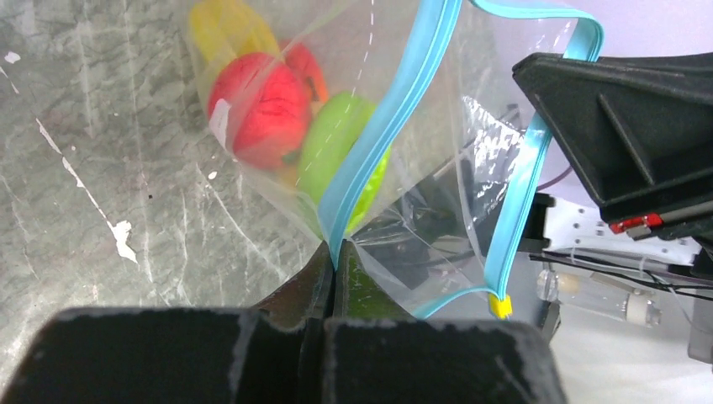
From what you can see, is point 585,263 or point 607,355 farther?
point 607,355

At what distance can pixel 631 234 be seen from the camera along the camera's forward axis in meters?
0.172

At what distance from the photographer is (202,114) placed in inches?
11.85

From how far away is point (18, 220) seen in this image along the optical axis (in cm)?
23.1

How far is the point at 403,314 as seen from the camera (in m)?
0.074

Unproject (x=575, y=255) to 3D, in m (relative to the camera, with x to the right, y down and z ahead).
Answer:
(0.422, 0.098, 0.691)

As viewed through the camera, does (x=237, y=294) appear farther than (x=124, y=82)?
Yes

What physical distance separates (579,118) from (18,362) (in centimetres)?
36.3

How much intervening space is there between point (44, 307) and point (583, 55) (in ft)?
1.146

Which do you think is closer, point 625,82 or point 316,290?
point 316,290

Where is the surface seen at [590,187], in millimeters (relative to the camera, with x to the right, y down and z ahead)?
(114, -8, 174)

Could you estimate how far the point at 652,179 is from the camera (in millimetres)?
162

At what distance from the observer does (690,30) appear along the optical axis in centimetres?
44.2

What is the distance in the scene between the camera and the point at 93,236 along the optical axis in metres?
0.258

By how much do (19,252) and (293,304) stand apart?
0.255 meters

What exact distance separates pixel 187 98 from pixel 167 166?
0.188 ft

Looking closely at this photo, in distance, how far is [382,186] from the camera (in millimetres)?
234

